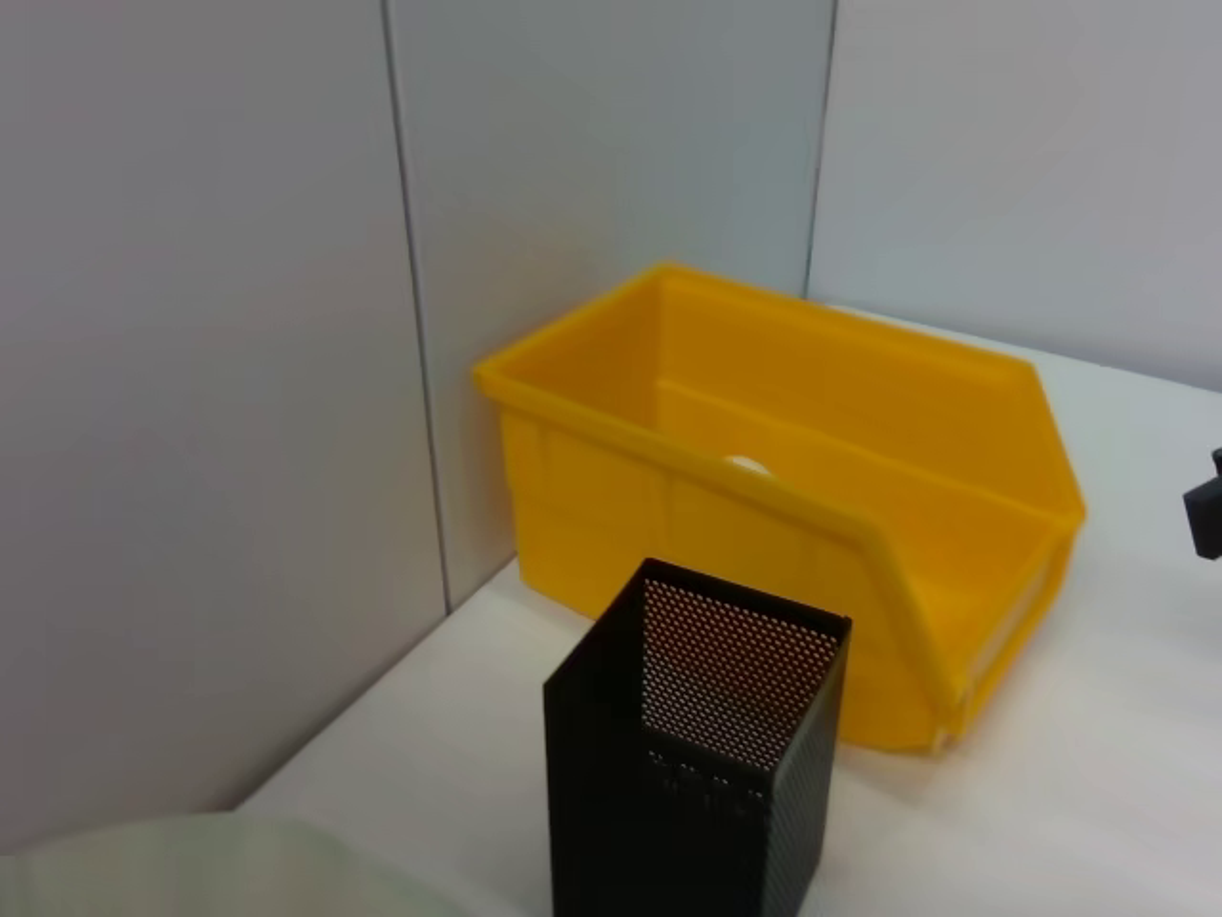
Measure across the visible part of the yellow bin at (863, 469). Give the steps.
Actual size ≈ 24.1 cm
Edge pixels: (503, 433), (1057, 583)
Size in the image = √((1057 − 503)² + (583 − 433)²) = 574 px
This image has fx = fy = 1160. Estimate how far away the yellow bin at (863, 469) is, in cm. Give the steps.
Distance = focal length × actual size ÷ size in the image = 1160 × 24.1 ÷ 574 = 48.7 cm
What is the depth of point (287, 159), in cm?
37.3
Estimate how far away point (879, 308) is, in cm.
81.5
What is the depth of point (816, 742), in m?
0.35
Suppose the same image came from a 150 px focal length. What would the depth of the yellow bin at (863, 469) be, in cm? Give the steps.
Distance = focal length × actual size ÷ size in the image = 150 × 24.1 ÷ 574 = 6.3 cm
